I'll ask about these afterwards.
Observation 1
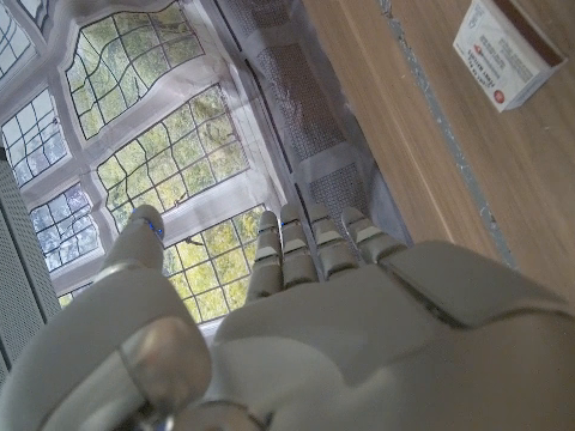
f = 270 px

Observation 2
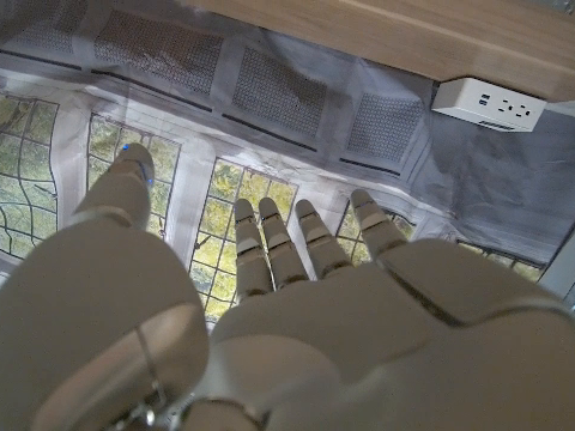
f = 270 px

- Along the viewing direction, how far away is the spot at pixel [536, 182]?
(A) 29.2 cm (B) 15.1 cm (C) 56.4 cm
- C
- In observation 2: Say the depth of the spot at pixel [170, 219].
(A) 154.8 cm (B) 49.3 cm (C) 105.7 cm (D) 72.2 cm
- B
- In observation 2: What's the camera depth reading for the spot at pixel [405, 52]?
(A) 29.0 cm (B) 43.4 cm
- B
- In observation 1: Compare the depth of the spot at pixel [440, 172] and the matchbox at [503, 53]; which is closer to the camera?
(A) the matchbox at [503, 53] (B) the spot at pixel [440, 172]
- A
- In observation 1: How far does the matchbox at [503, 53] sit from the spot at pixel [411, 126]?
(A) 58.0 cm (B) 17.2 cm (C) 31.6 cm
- B
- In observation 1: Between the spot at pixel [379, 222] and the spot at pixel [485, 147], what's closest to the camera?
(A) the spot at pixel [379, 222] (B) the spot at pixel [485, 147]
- B
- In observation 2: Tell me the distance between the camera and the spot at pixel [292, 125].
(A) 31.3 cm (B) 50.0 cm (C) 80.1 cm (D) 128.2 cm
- B
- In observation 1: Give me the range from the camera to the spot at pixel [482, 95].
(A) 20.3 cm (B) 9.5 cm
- A
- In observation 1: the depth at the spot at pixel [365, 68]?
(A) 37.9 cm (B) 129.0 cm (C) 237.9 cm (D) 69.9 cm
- A
